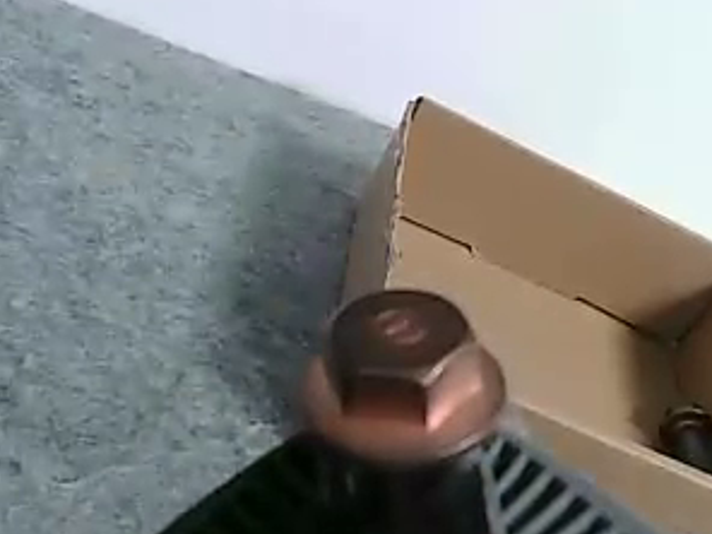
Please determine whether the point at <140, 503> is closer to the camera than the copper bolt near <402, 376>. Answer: No
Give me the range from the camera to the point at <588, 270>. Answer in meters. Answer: 0.443 meters
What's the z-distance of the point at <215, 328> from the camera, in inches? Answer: 13.5 inches
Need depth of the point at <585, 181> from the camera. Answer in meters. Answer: 0.421 meters
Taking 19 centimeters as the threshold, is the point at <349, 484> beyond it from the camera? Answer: No
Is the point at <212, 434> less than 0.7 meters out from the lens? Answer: Yes
